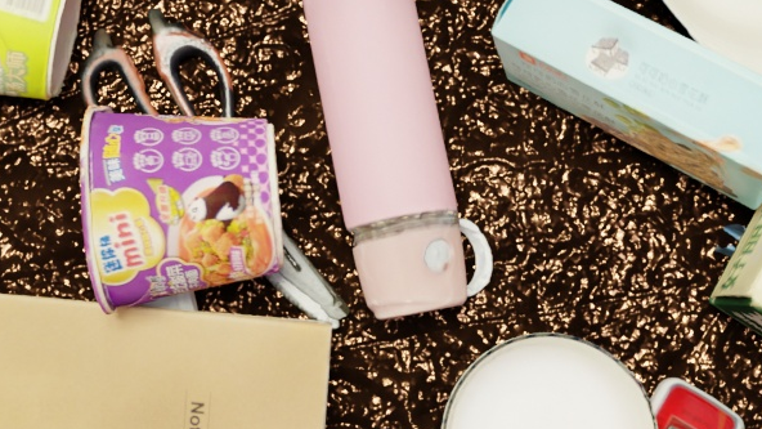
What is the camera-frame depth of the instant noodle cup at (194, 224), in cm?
63.6
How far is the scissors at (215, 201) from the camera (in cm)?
69.7
